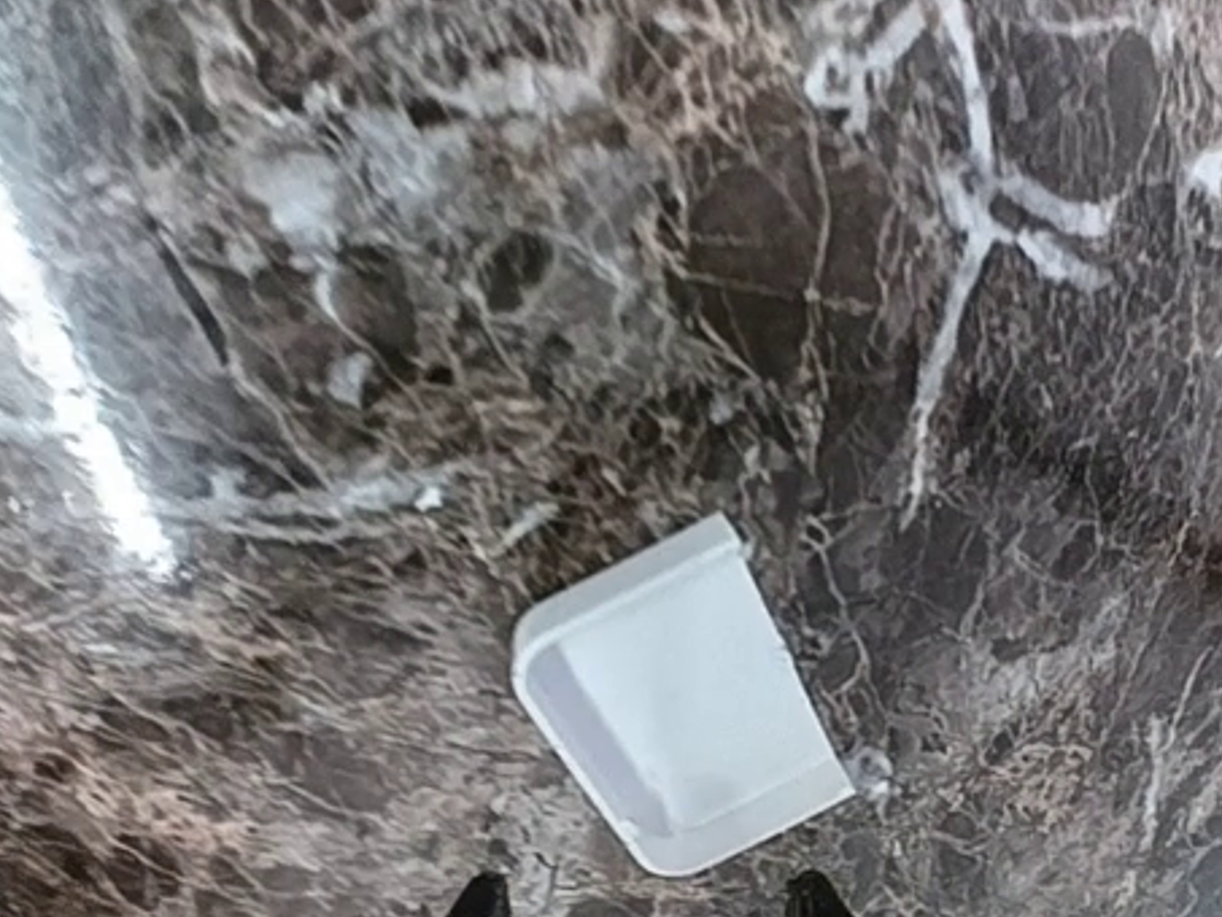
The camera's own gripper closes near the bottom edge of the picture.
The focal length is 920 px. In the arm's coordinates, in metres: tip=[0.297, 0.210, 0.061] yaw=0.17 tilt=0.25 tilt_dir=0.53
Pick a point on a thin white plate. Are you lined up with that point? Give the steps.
Thin white plate: pixel (654, 670)
Going straight down, the gripper lands at: (581, 700)
Gap right in the picture ≈ 0.011 m
Gap up in the picture ≈ 0.003 m
Picture right, in the arm's axes = (cos(yaw), sin(yaw)) = (cos(0.17), sin(0.17)) = (0.986, 0.169)
Picture up, in the arm's axes = (-sin(yaw), cos(yaw)) = (-0.169, 0.986)
Move = gap right × picture right + gap up × picture up = 0.011 × (0.986, 0.169) + 0.003 × (-0.169, 0.986) = (0.010, 0.005) m
Goal = tip + move = (0.297, 0.210) + (0.010, 0.005) = (0.307, 0.215) m
Distance to move = √(0.010² + 0.005²) = 0.011 m
Lined up (within 0.02 m)? 0.011 < 0.02, so yes
